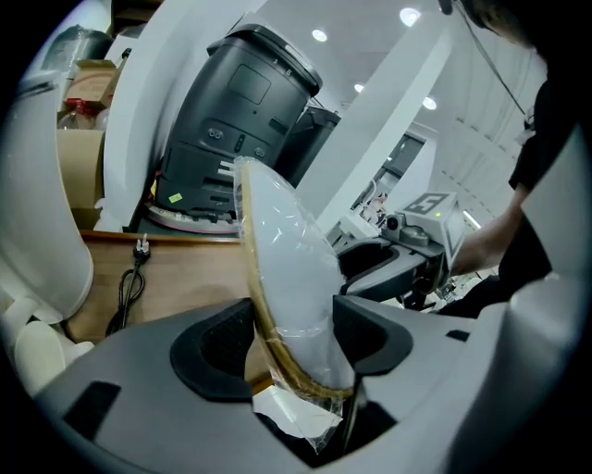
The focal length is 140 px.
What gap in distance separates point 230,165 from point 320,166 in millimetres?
439

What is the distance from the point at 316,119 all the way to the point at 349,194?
0.631m

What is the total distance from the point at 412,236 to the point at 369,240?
6.0cm

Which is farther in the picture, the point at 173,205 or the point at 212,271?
the point at 173,205

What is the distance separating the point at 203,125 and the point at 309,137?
2.299ft

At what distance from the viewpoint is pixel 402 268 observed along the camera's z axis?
10.8 cm

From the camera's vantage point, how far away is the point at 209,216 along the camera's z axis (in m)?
0.678

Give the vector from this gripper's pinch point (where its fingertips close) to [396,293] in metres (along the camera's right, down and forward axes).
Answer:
(0.091, 0.005, 0.001)

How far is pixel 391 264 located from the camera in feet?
0.392

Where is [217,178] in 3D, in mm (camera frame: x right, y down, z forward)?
(-364, -264, 593)

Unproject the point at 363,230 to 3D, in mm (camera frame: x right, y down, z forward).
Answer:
(414, -15, 778)

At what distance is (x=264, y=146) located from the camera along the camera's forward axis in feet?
2.044

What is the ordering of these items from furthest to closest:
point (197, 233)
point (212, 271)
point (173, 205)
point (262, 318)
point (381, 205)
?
point (381, 205)
point (197, 233)
point (173, 205)
point (212, 271)
point (262, 318)

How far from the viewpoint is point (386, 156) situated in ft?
1.923

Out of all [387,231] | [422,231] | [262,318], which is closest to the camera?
[262,318]

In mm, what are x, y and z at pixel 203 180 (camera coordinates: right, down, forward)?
(-419, -249, 560)

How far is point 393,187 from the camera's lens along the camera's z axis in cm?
497.5

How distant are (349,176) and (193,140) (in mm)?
671

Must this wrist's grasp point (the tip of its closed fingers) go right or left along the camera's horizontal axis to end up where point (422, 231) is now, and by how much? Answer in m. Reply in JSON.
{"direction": "right", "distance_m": 0.141}

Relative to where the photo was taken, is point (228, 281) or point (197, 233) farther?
point (197, 233)

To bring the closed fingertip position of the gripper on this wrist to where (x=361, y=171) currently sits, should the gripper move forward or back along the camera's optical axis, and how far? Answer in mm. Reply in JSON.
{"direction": "forward", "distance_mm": 461}

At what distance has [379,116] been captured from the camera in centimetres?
44.5

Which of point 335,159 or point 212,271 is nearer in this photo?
point 212,271

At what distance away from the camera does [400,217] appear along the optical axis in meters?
0.156

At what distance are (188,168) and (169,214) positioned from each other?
25.6cm

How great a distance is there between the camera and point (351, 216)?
0.955 metres

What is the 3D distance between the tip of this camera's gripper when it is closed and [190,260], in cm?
23.8
